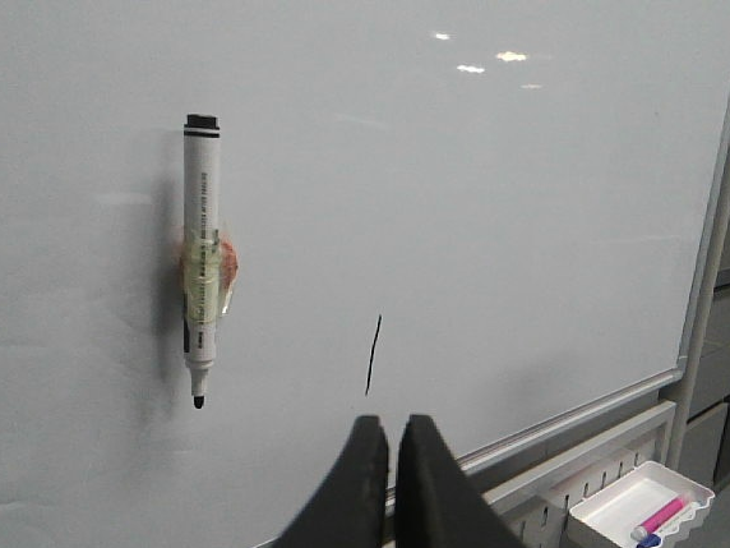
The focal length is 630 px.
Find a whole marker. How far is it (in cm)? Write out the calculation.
Location: (201, 134)
Edge pixels: (202, 115), (202, 405)
Span in pixels = 405 - 115 = 290 px
Physical span ≈ 13.5 cm
Depth = focal length × physical span / span in pixels = 630 × 13.5 / 290 = 29.3 cm
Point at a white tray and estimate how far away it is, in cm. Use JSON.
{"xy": [601, 524], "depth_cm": 69.2}
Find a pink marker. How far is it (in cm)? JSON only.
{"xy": [680, 501], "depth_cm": 75.2}
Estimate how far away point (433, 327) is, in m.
0.445
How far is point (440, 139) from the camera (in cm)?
40.8
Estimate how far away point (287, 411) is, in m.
0.367
